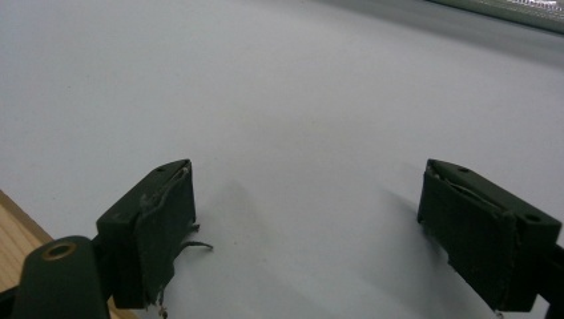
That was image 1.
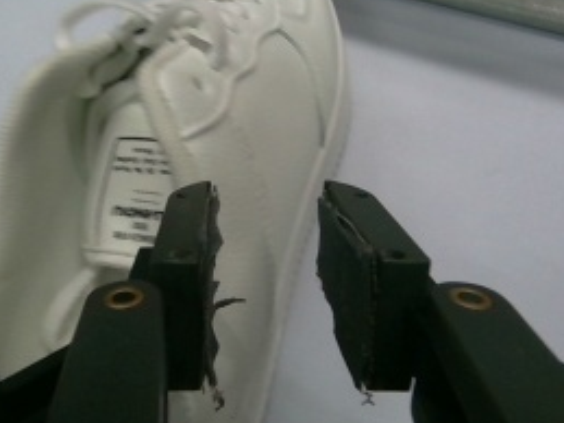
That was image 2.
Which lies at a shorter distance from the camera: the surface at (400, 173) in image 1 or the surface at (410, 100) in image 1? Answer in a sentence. The surface at (400, 173) in image 1 is nearer the lens.
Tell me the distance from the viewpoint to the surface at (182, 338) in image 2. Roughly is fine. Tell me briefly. 7 cm or so.
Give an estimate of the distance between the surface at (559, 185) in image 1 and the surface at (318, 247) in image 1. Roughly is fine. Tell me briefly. About 10 cm.
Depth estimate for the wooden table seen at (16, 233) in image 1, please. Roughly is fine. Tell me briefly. Around 11 cm.
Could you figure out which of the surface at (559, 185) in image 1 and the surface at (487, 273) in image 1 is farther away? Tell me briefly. Farther: the surface at (559, 185) in image 1
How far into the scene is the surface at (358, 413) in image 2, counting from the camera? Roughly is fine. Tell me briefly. About 17 cm.
